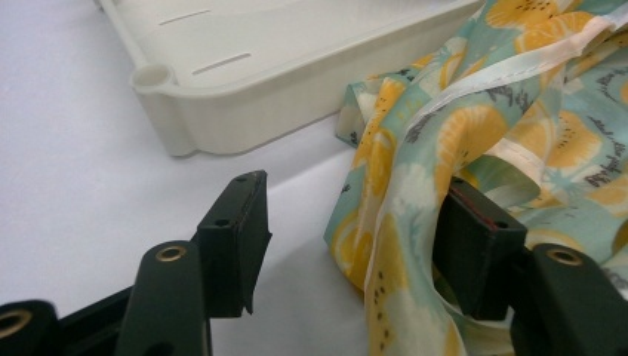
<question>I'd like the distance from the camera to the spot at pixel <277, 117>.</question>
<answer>About 13.7 cm.</answer>
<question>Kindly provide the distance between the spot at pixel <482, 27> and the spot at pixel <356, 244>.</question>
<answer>About 8.3 cm.</answer>
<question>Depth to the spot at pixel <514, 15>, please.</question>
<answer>About 10.4 cm.</answer>
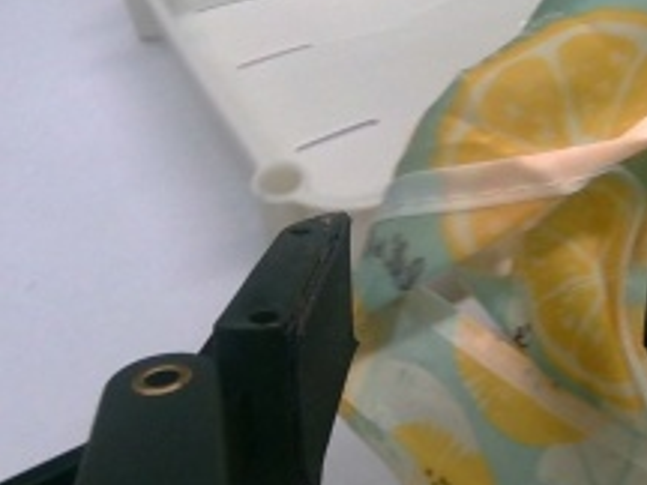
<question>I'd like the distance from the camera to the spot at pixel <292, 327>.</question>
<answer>About 7.2 cm.</answer>
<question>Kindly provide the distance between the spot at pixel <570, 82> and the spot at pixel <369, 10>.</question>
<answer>About 24.2 cm.</answer>
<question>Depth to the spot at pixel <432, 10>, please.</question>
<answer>About 31.4 cm.</answer>
